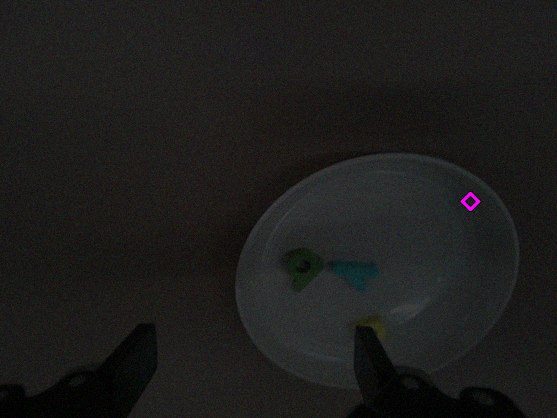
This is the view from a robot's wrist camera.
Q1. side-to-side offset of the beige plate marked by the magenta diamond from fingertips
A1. 13.9 cm right

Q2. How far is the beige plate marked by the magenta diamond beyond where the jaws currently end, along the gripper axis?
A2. 6.6 cm

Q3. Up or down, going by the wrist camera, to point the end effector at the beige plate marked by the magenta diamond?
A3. up

